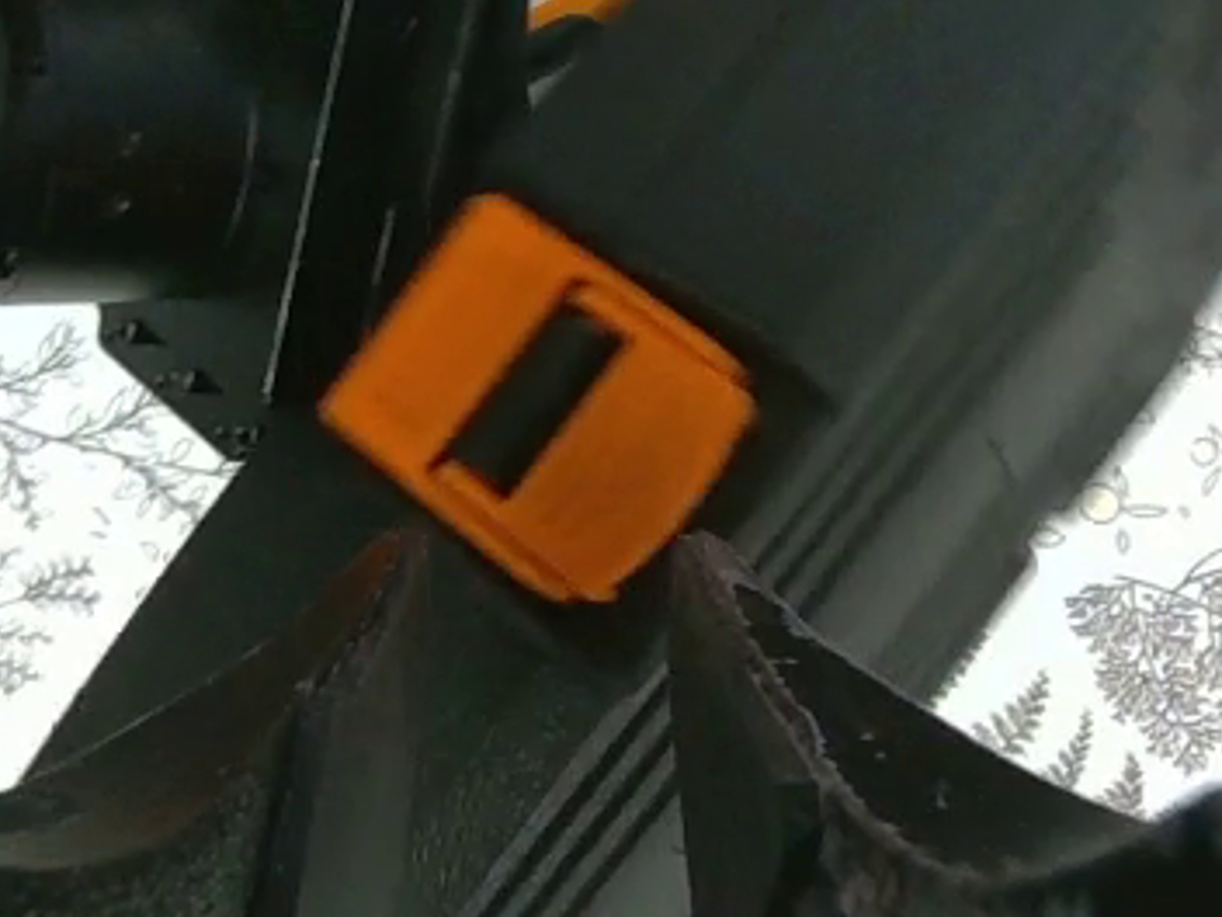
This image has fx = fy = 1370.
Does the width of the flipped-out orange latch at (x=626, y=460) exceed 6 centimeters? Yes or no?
No.

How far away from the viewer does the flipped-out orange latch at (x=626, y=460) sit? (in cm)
15.7 centimeters.

